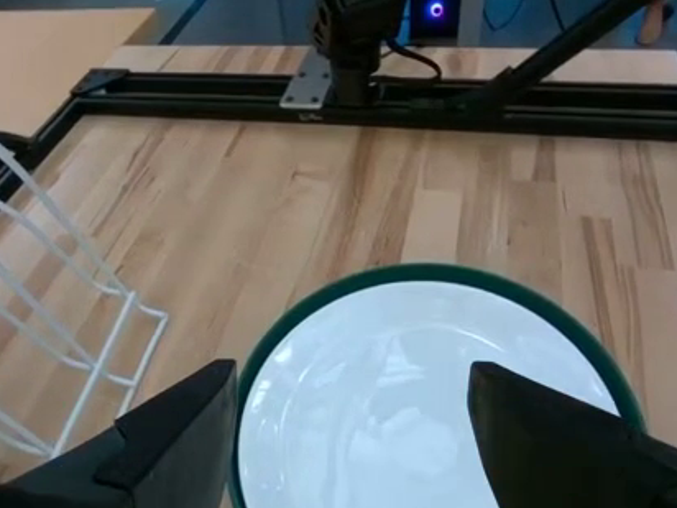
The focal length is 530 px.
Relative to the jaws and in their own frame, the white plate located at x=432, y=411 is 7.6 centimeters right, 14.2 centimeters down and 21.4 centimeters forward.
